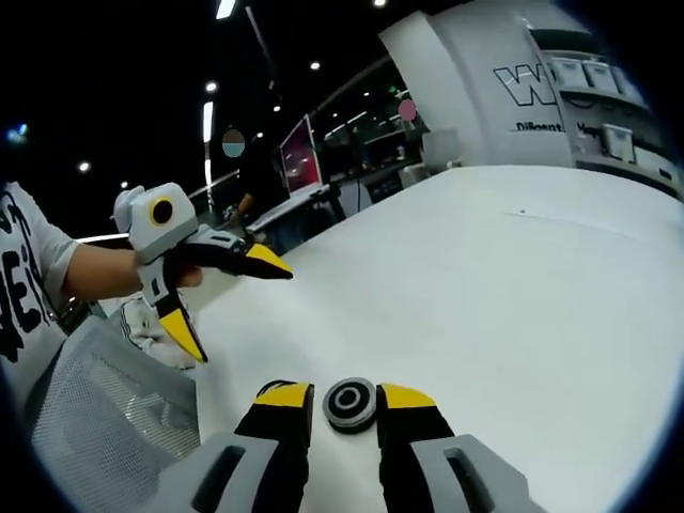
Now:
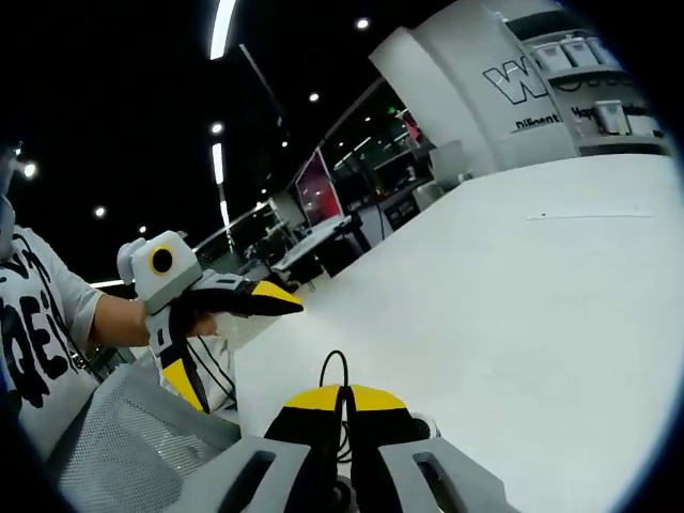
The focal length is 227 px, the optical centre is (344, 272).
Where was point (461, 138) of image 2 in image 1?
[457, 127]
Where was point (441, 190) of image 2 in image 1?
[428, 173]
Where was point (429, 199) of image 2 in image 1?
[413, 179]
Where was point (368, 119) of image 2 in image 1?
[366, 94]
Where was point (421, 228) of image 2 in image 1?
[402, 205]
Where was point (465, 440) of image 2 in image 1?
hidden
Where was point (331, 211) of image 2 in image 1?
[311, 178]
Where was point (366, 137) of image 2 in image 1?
[361, 111]
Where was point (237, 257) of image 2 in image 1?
[216, 216]
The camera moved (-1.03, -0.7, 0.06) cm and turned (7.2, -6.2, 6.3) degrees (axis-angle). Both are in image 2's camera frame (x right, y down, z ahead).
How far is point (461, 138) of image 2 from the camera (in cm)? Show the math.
In image 1: (457, 127)
Lens distortion: too large to triangulate
Depth by eye ~ 170.9 cm
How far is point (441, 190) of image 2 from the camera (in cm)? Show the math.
In image 1: (428, 173)
Lens distortion: too large to triangulate
Depth by eye ~ 191.8 cm
